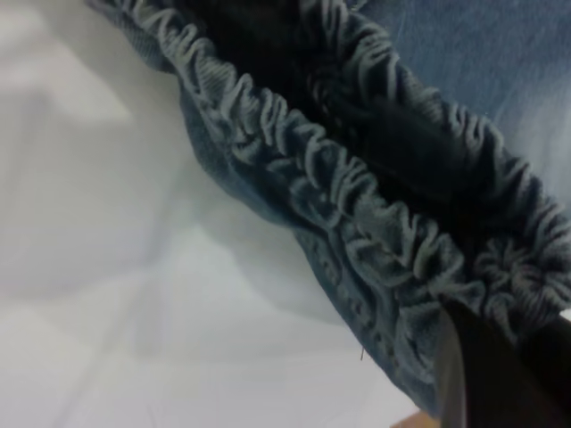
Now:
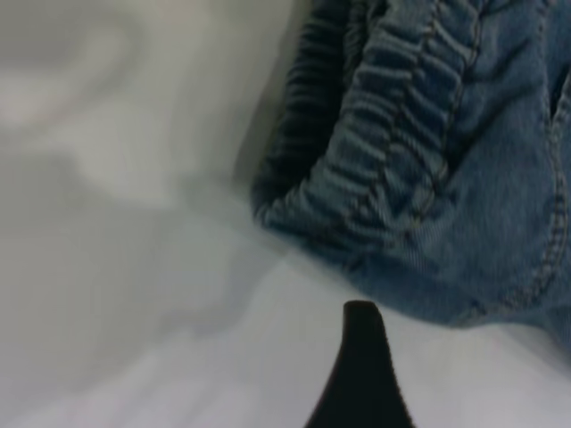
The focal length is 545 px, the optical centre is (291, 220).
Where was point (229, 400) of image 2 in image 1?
out of view
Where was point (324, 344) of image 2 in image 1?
out of view
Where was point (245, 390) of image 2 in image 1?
out of view
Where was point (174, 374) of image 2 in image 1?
out of view
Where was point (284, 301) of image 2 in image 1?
out of view
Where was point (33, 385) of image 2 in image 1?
out of view
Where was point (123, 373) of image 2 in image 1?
out of view
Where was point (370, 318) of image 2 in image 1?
on the gripper
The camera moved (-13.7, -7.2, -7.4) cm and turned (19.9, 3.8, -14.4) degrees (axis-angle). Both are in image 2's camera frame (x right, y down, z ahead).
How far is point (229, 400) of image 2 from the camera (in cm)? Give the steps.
In image 1: out of view, so can't triangulate
Depth ≈ 20.3 cm
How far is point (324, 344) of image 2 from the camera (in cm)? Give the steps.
In image 1: out of view, so can't triangulate
Depth ≈ 22.4 cm
